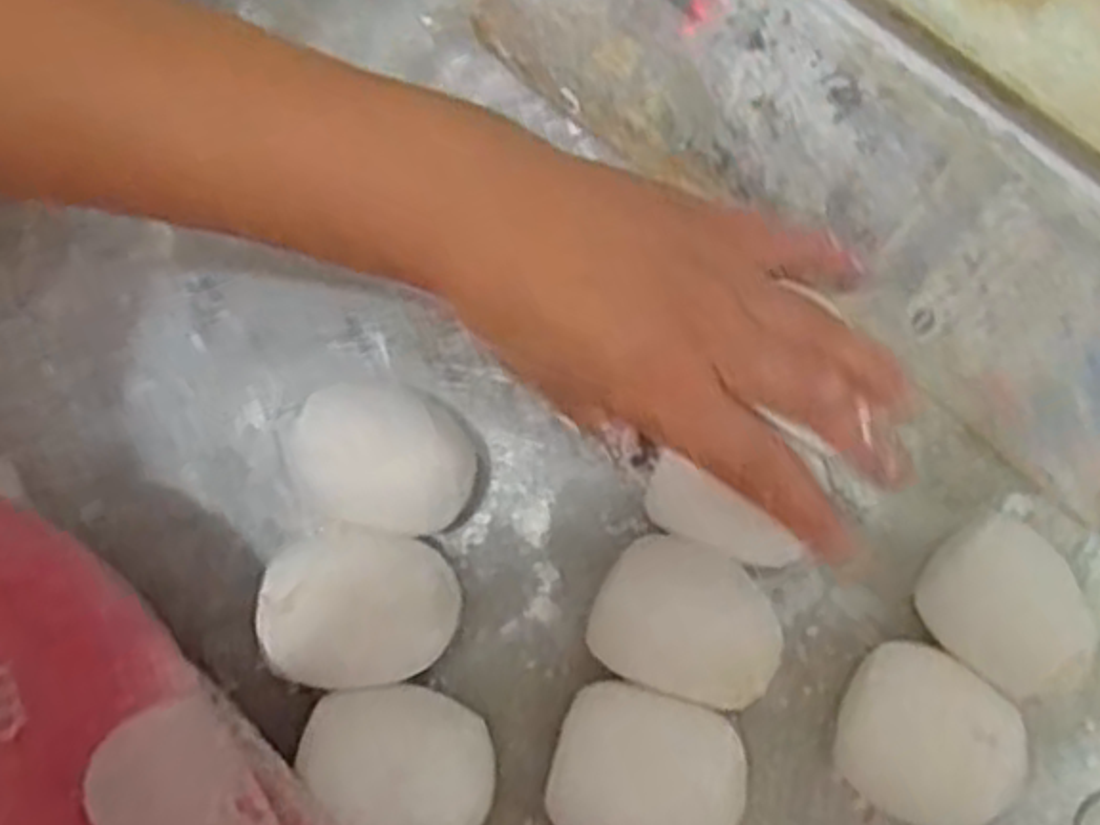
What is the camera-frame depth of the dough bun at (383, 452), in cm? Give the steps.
Opposite edges: (287, 461), (480, 461)
True size across the line of sight: about 7.0 cm
Apparent size = 480 - 287 = 193 px
Focal length: about 1150 px
Depth = focal length * true size / apparent size = 1150 * 7.0 / 193 = 41.7 cm
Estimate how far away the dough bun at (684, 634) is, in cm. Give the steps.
Opposite edges: (598, 592), (781, 665)
True size across the line of sight: about 6.9 cm
Apparent size = sqrt((781 - 598)^2 + (665 - 592)^2) = 197 px
Depth = focal length * true size / apparent size = 1150 * 6.9 / 197 = 40.3 cm
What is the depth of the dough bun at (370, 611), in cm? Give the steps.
Opposite edges: (254, 610), (461, 610)
True size across the line of sight: about 7.2 cm
Apparent size = 461 - 254 = 207 px
Depth = focal length * true size / apparent size = 1150 * 7.2 / 207 = 40.0 cm
